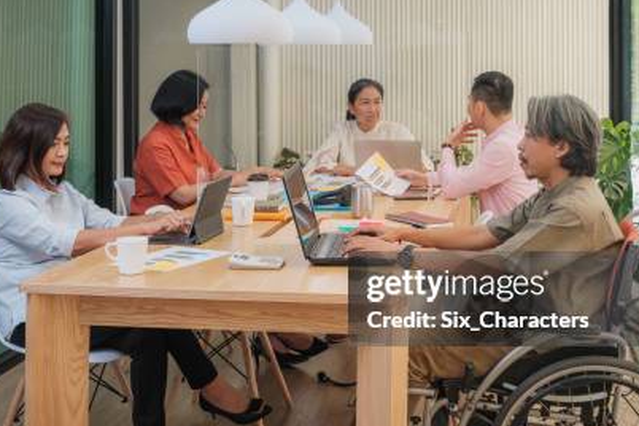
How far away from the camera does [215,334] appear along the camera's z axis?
19.1ft

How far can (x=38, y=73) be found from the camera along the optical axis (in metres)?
5.45

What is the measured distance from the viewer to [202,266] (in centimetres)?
317

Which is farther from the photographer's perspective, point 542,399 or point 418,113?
point 418,113

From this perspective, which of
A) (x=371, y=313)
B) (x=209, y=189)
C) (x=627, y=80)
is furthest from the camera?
(x=627, y=80)

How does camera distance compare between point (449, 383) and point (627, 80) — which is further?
point (627, 80)

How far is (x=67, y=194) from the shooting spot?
12.2 ft

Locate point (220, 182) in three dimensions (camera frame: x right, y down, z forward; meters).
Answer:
(-0.35, -0.11, 3.83)

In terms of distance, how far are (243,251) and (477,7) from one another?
325cm

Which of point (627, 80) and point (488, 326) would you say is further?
point (627, 80)

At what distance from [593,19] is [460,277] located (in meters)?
3.20

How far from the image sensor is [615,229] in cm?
311

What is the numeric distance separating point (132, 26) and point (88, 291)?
3.88 meters

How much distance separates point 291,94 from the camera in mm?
6359

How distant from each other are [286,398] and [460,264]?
130 centimetres

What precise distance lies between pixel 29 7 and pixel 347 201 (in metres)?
1.92

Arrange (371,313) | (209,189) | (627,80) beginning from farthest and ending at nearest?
(627,80) > (209,189) > (371,313)

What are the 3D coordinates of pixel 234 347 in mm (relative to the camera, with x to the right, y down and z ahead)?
(-436, 688, 5582)

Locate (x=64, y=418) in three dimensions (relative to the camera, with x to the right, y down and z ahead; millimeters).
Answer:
(-716, 578, 3035)

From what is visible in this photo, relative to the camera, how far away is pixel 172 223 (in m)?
3.69

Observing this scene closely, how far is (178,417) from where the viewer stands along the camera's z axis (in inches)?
172

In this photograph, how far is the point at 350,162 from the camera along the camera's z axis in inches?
240

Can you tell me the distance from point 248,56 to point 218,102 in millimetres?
333
